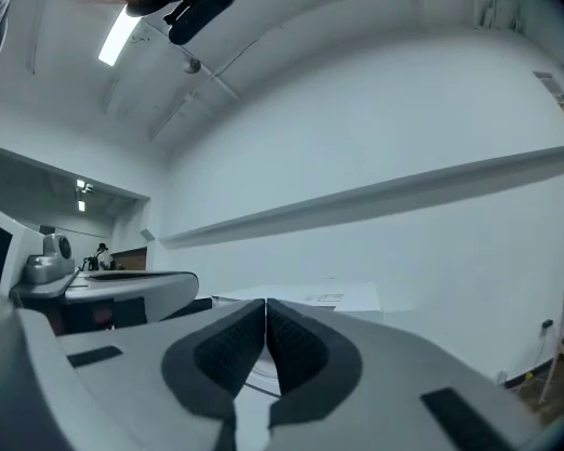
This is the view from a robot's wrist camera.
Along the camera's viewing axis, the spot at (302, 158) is 103 centimetres out.
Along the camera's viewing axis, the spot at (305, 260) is 104 centimetres out.
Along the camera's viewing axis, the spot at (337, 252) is 96 centimetres out.
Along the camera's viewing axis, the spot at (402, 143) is 74 centimetres out.
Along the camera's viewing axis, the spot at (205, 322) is 7 centimetres out.
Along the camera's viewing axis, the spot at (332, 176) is 91 centimetres out.
